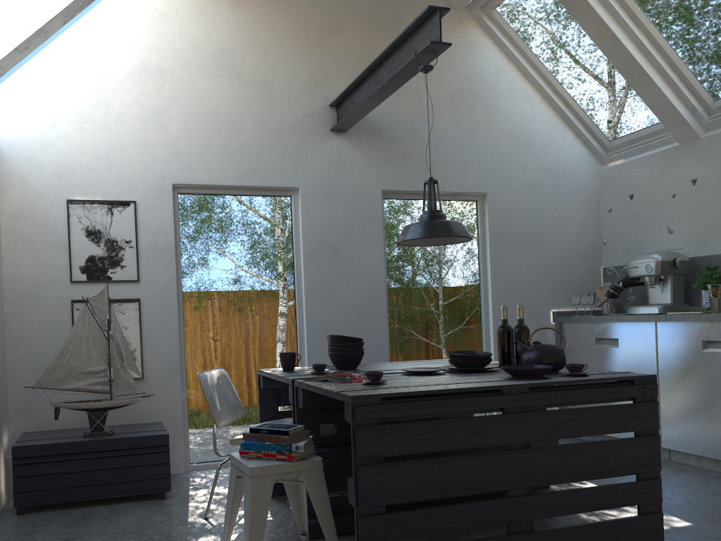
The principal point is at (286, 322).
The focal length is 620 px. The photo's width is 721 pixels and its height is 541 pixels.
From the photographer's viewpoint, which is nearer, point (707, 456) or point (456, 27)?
point (707, 456)

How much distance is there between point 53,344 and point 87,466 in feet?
3.26

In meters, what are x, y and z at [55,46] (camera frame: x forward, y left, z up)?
(4.30, 1.58, 1.93)

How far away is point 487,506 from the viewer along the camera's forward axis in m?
2.56

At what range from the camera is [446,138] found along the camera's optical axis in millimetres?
5146

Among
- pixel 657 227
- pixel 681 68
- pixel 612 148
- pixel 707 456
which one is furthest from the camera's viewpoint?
pixel 612 148

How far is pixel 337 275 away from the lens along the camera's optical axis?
4.87 m

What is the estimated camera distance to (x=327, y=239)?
485 cm

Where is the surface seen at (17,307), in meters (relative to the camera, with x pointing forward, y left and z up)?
(4.22, 1.83, 0.11)

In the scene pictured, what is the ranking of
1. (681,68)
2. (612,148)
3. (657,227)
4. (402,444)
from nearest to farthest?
(402,444), (681,68), (657,227), (612,148)

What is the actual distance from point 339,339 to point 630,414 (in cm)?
153

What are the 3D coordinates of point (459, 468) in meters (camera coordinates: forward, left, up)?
(2.52, -0.71, -0.60)

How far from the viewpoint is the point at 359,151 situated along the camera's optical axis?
493 centimetres

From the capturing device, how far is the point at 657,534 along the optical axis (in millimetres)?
2795

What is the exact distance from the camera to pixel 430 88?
5107 millimetres

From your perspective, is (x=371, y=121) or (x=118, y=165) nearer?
(x=118, y=165)

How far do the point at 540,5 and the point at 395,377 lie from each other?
3.59 m

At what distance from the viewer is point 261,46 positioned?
471 cm

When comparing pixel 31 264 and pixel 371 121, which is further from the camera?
pixel 371 121

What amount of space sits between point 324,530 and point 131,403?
1815 millimetres

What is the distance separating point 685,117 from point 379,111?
2.25 metres

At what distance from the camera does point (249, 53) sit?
15.4 ft

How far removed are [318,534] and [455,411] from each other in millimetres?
1036
